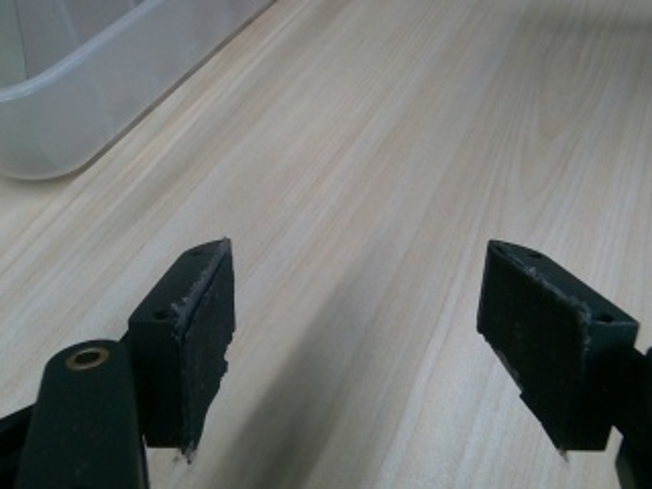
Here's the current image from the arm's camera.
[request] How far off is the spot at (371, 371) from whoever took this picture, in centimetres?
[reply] 15.2
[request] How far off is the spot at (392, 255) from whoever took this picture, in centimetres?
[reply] 17.4
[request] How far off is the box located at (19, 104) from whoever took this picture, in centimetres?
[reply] 12.0
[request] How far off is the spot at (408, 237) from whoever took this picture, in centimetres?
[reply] 17.9
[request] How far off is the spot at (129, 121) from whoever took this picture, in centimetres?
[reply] 16.8
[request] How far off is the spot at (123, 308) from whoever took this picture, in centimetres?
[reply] 14.6
